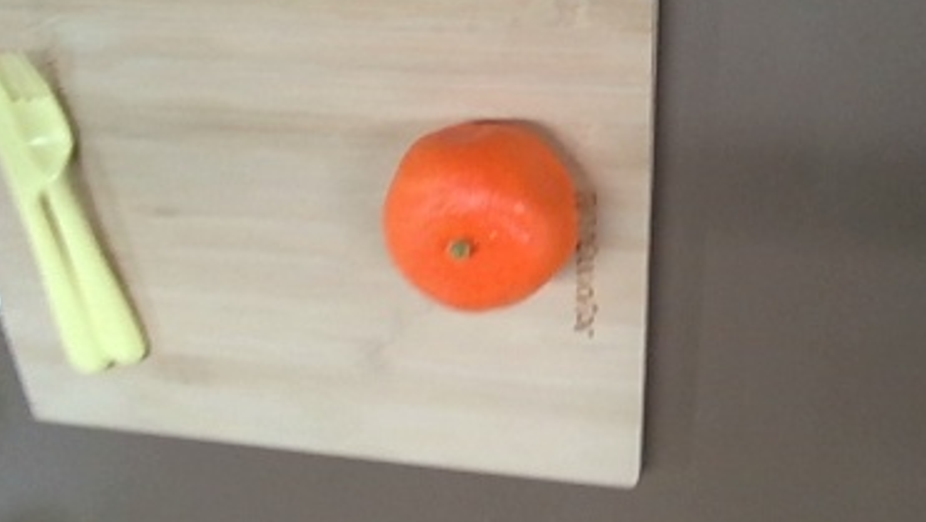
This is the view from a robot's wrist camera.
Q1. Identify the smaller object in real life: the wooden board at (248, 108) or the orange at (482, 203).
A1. the orange

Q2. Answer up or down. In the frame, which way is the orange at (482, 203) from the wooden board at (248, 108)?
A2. down

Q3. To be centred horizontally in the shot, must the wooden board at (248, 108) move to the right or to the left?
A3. right

